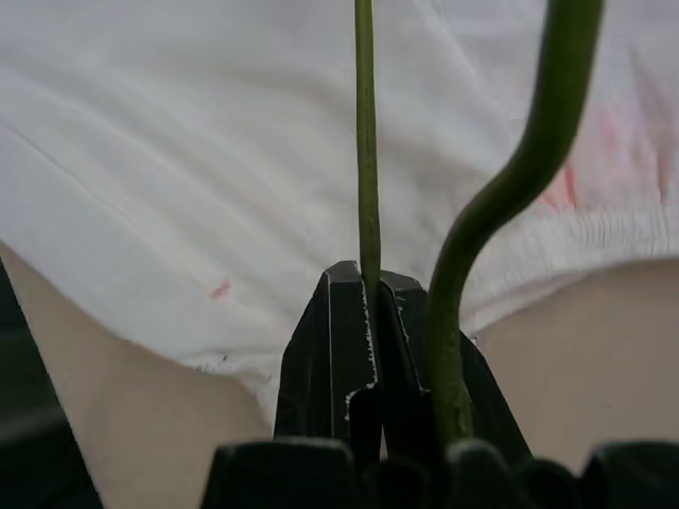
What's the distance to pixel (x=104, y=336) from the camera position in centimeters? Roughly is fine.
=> 18
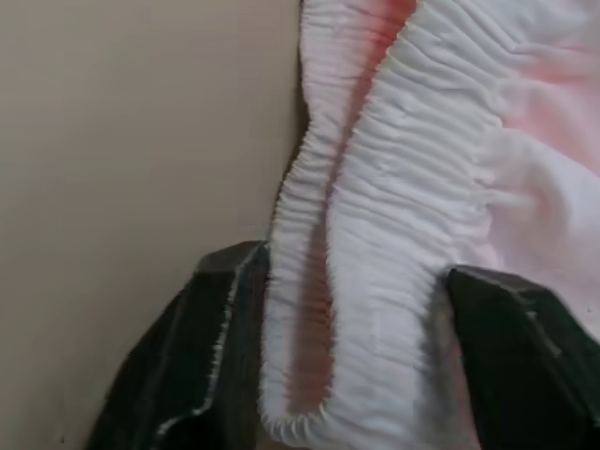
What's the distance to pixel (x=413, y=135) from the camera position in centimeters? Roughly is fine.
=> 10
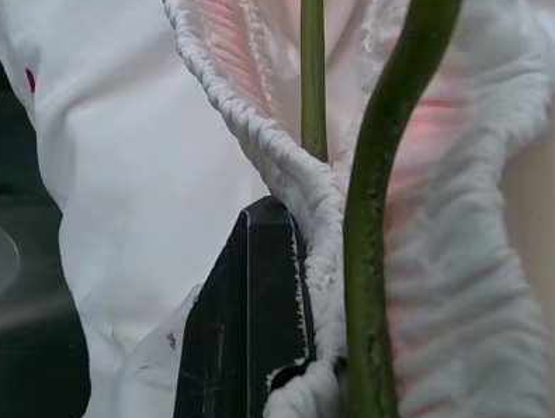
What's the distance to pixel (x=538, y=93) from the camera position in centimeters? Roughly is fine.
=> 9
